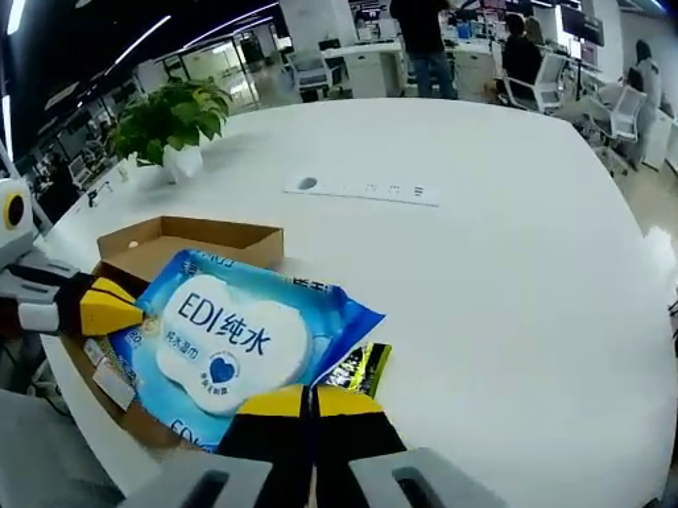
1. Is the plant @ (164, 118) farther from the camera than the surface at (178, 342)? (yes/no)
yes
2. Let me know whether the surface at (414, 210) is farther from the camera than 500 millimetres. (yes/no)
no
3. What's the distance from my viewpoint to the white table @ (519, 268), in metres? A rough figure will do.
approx. 0.30 metres
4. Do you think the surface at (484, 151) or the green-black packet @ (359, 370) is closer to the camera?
the green-black packet @ (359, 370)
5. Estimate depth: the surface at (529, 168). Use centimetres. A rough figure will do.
approx. 45 centimetres
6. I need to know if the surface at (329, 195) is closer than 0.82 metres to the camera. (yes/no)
yes
